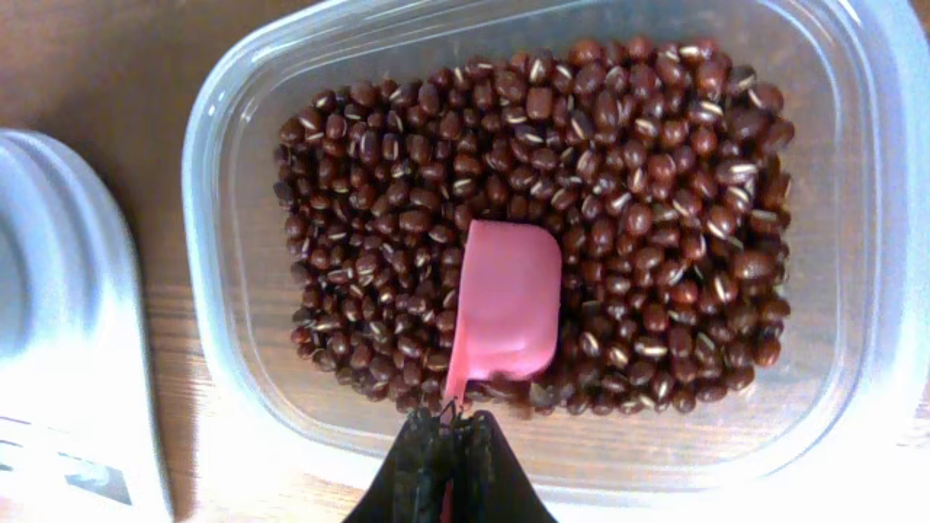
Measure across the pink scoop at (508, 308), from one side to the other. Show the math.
Actual size ≈ 3.6 cm
Edges: (499, 372), (520, 225)
Size in pixels = √((520 − 499)² + (372 − 225)²) = 148 px
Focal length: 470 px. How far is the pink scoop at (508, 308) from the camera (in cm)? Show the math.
Distance from the camera = focal length × actual size ÷ size in pixels = 470 × 3.6 ÷ 148 = 11.4 cm
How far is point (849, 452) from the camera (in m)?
0.08
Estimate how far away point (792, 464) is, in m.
0.08
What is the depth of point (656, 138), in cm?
11.0
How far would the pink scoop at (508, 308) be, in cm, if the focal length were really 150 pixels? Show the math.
Distance from the camera = focal length × actual size ÷ size in pixels = 150 × 3.6 ÷ 148 = 3.6 cm
